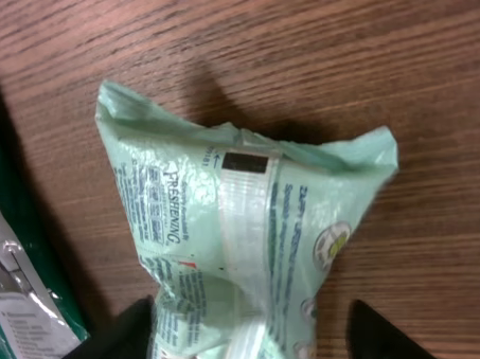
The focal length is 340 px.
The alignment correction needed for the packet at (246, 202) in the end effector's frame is zero centimetres left and four centimetres up.
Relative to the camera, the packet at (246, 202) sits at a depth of eight centimetres.
